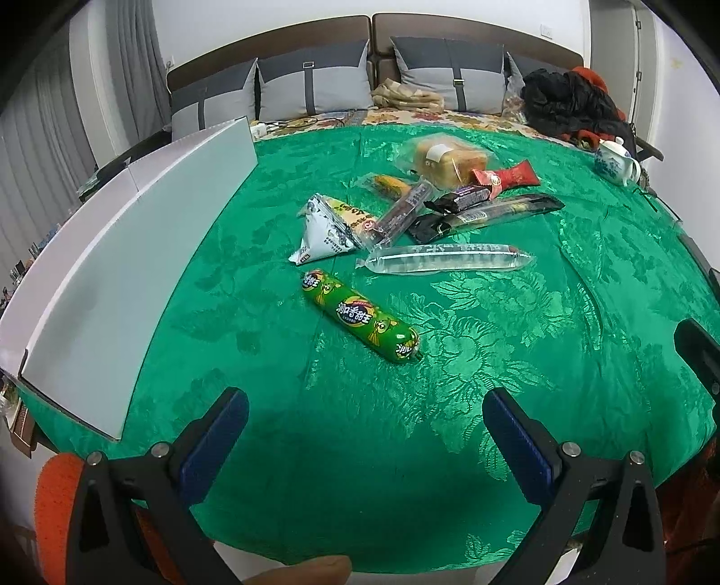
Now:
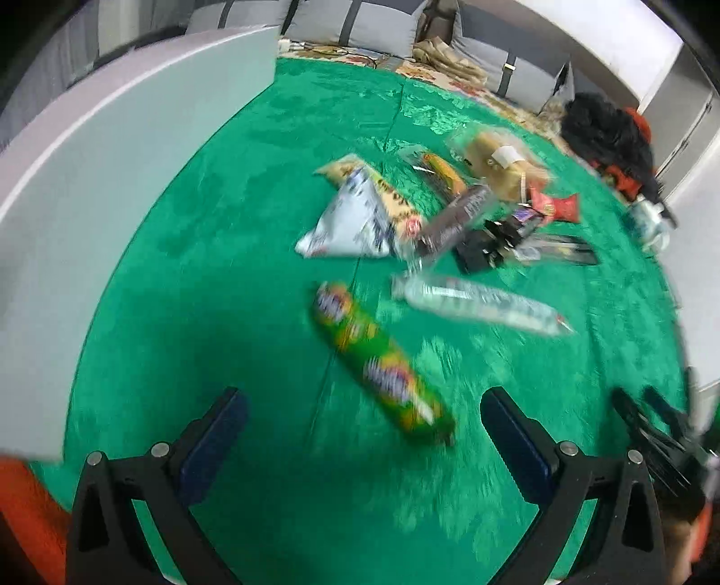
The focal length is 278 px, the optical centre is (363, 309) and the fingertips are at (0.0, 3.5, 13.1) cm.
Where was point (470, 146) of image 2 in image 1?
[414, 159]
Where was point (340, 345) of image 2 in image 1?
[321, 303]
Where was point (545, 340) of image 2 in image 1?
[510, 273]
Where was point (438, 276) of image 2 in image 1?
[392, 249]
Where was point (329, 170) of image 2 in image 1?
[306, 210]
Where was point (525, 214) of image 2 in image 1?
[466, 189]
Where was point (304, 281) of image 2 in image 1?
[297, 277]
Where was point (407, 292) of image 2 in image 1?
[367, 263]
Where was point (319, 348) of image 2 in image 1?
[311, 315]
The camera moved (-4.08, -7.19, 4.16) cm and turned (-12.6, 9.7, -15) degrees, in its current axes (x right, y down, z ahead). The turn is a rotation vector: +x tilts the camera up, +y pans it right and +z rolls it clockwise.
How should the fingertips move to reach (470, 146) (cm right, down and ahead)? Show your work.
Match in image 1: (414, 159)
Lens distortion: too large to triangulate
Depth ≈ 22.9 cm
Right of the camera ≈ 10.8 cm
Down from the camera ≈ -16.3 cm
From the fingertips = (right, down, depth) − fingertips = (10.8, -16.3, 22.9) − (0.0, 3.5, 13.1) = (10.8, -19.8, 9.8) cm
Is that point where the fingertips would close? no
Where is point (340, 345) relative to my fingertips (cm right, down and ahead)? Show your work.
Match in image 1: (321, 303)
Lens distortion: small
Corrected for the turn = (321, 303) rotated by (12.6, -9.7, 15) degrees = (281, 221)
Parallax in y = 221 − 345 = -124 px
Pixels from centre = 221 − 309 = -88 px
Depth = (focal length × move down − pixels from centre × move ahead) ÷ parallax = (278 × (-7.19) − (-88) × 4.16) ÷ (-124) = (-1998.82 − (-366.08)) ÷ (-124) = -1632.74 ÷ (-124) = 13.2 cm
Right of the camera = (x − centre x) × depth ÷ focal length = (340 − 363) × 13.2 ÷ 278 = -1.1 cm
Down from the camera = (y − centre y) × depth ÷ focal length = (345 − 309) × 13.2 ÷ 278 = 1.7 cm
From the fingertips = (right, down, depth) − fingertips = (-1.1, 1.7, 13.2) − (0.0, 3.5, 13.1) = (-1.1, -1.8, 0.1) cm
Is that point where the fingertips would close? maybe
